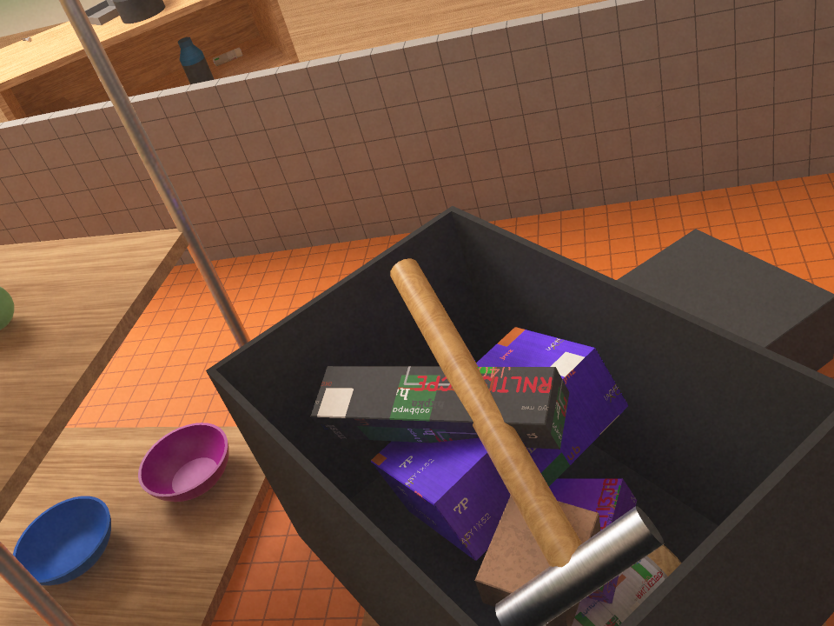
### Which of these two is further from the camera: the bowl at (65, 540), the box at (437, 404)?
The bowl is more distant.

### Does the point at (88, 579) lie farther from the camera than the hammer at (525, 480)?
yes

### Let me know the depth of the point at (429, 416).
Roughly 614 mm.

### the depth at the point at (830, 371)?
I'd estimate 791 mm.

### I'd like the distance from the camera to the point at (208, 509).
About 838 mm.

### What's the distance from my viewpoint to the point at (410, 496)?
The depth is 634 mm.

